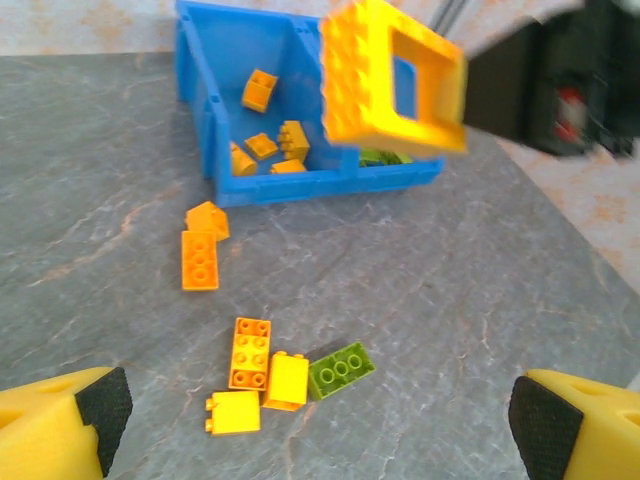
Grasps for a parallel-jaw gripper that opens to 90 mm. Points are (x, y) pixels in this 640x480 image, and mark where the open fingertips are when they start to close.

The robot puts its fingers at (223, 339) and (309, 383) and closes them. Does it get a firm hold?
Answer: Yes

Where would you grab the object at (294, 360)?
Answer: [[215, 366], [309, 395]]

